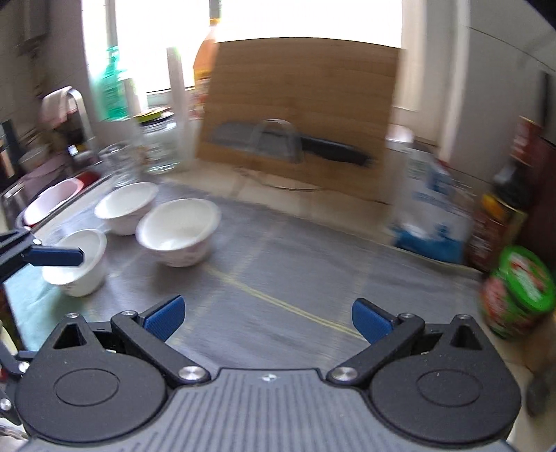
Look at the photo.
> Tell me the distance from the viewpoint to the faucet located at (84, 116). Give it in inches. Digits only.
23.8
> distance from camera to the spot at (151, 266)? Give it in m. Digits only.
0.339
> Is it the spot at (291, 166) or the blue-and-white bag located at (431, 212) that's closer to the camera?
blue-and-white bag located at (431, 212)
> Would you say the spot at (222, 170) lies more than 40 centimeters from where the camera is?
Yep
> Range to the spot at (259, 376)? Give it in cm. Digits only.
5.2
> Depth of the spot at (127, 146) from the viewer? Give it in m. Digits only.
0.485
